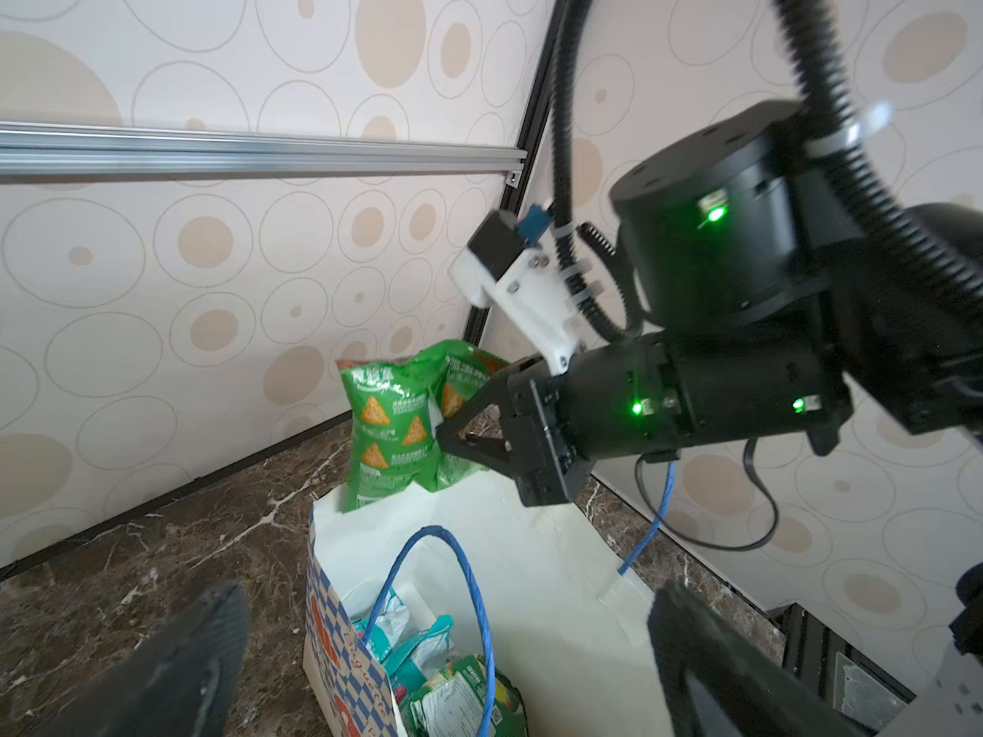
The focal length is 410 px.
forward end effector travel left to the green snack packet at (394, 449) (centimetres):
16.1
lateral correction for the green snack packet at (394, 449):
left
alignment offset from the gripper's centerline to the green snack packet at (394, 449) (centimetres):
left: 3.4; down: 8.0
